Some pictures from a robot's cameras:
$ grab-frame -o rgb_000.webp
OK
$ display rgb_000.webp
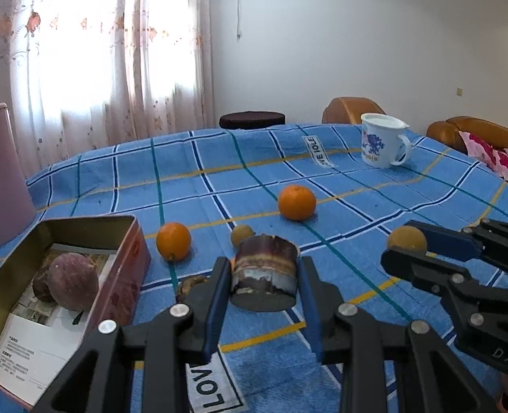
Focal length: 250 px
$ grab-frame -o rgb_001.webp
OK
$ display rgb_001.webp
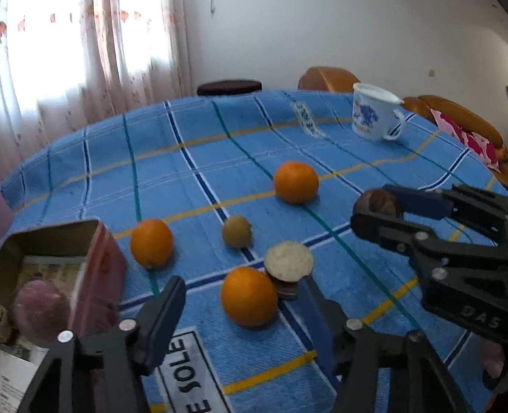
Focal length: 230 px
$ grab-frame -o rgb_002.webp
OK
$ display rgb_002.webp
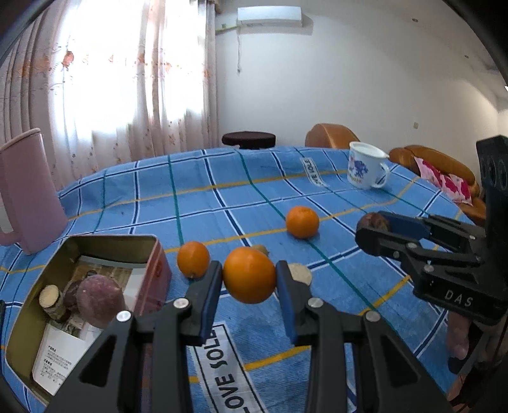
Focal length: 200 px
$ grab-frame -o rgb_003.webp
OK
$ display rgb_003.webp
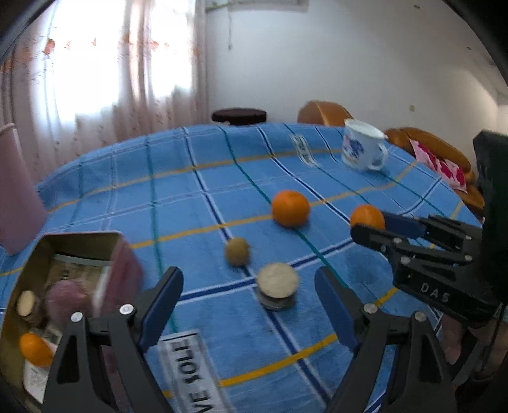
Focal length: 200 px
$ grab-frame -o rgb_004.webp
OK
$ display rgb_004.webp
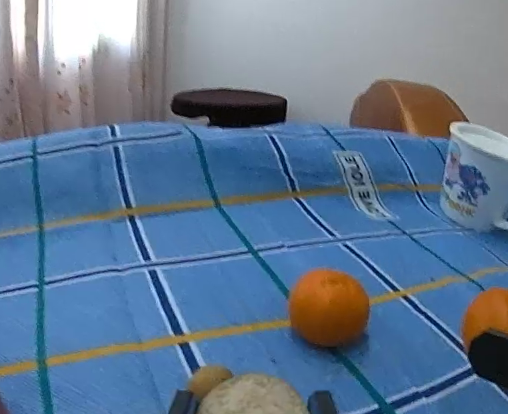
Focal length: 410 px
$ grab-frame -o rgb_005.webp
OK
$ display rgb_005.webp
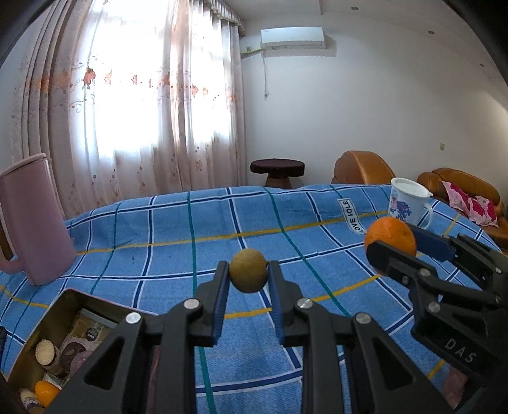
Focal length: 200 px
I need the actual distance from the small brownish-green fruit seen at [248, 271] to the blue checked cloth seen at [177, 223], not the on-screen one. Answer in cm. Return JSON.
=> {"value_cm": 25.7}
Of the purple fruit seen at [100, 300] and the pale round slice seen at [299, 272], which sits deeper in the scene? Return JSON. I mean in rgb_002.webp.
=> {"value": "pale round slice"}
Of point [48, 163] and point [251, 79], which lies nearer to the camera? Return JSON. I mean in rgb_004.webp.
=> {"value": "point [48, 163]"}
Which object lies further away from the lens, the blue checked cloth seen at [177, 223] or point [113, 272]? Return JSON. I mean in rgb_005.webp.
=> {"value": "blue checked cloth seen at [177, 223]"}
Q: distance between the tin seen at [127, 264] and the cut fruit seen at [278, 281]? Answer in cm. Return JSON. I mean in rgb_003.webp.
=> {"value_cm": 12.8}
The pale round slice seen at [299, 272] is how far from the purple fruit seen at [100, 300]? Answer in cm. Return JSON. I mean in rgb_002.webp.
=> {"value_cm": 17.8}
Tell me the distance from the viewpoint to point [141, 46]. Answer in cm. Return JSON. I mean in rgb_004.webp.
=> {"value_cm": 207.0}
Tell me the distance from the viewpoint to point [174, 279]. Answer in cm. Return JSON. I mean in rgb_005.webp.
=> {"value_cm": 24.0}
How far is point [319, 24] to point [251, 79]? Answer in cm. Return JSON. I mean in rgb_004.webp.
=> {"value_cm": 53.7}
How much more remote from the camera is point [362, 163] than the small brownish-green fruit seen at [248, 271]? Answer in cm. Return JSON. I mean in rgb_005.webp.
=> {"value_cm": 106.8}
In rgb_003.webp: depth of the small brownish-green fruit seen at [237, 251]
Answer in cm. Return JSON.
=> {"value_cm": 17.6}
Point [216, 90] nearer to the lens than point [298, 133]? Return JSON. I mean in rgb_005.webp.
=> {"value": true}
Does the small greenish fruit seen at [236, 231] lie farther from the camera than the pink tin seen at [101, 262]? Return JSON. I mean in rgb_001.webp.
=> {"value": true}
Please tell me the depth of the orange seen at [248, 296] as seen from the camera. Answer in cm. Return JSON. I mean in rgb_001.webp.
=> {"value_cm": 12.0}
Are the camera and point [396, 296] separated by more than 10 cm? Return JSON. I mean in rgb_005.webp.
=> {"value": true}
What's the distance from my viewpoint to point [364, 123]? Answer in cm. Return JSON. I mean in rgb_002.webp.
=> {"value_cm": 200.6}
